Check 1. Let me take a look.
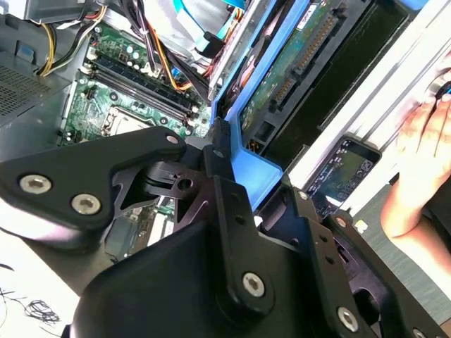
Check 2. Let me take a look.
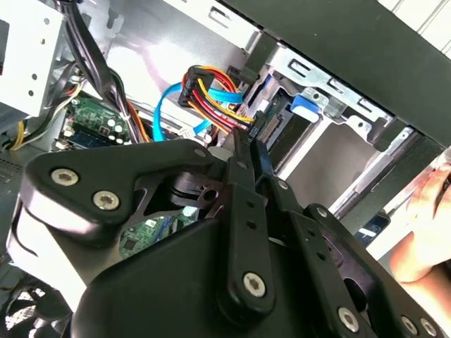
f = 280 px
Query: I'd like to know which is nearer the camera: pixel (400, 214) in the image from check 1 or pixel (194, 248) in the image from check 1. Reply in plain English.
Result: Pixel (194, 248) in the image from check 1 is nearer the lens.
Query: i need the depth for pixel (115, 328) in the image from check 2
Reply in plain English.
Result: Roughly 0.050 metres from the viewpoint.
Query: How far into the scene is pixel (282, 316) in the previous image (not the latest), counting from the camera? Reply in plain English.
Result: Somewhere near 0.068 metres.
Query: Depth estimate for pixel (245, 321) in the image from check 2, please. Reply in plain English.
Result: Roughly 0.061 metres.
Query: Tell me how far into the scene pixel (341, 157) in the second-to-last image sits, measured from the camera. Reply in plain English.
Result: Its depth is about 0.451 metres.
